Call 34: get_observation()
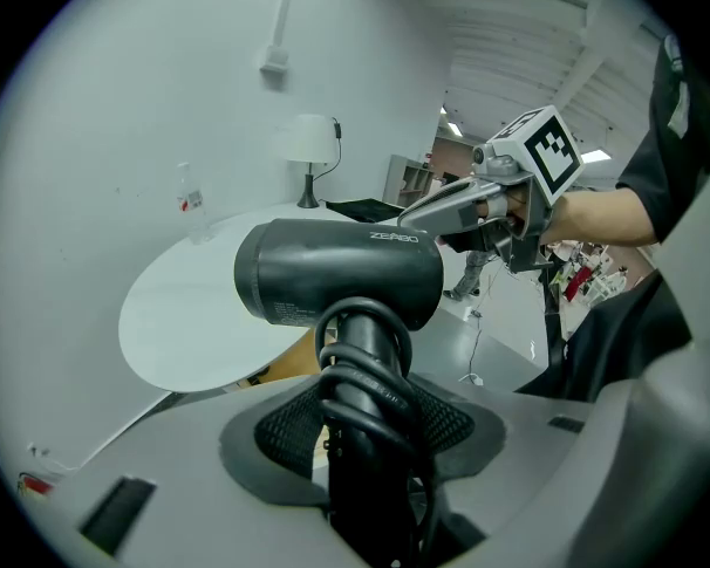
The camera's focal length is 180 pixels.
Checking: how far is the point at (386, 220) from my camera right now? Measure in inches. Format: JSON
{"result_in": 28.1}
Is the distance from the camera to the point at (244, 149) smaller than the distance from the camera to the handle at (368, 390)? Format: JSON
{"result": false}
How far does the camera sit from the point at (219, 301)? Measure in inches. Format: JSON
{"result_in": 11.6}
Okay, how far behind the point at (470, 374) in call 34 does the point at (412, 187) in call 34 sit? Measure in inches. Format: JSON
{"result_in": 22.4}
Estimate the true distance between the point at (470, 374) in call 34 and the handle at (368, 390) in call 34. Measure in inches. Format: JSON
{"result_in": 49.5}
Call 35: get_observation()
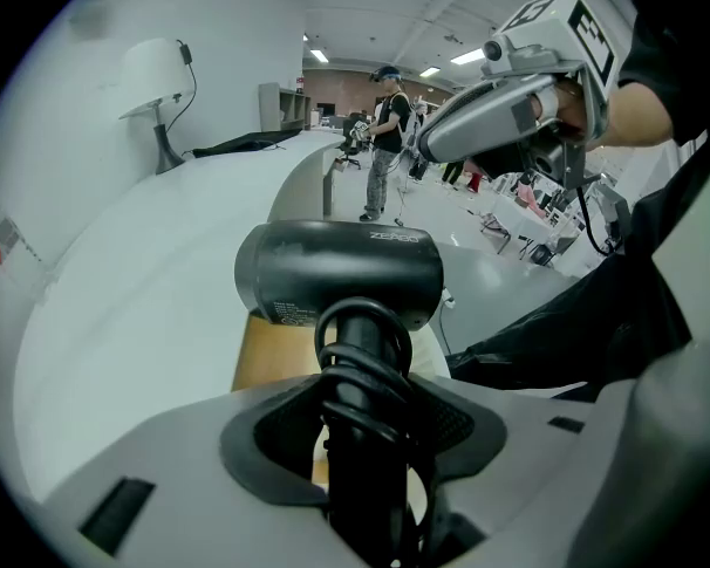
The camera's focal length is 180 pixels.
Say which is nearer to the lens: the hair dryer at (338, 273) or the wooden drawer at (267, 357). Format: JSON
{"result": "hair dryer"}
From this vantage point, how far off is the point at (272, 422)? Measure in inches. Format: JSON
{"result_in": 2.4}
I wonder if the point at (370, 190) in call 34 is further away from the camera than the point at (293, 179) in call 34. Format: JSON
{"result": true}
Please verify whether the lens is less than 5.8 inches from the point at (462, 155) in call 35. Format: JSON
{"result": true}
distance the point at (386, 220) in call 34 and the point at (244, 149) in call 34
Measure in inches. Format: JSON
{"result_in": 24.0}
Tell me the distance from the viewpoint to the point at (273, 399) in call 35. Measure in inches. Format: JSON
{"result_in": 2.8}
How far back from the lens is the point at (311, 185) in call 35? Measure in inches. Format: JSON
{"result_in": 25.0}
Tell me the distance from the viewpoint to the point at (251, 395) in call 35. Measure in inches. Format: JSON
{"result_in": 2.8}
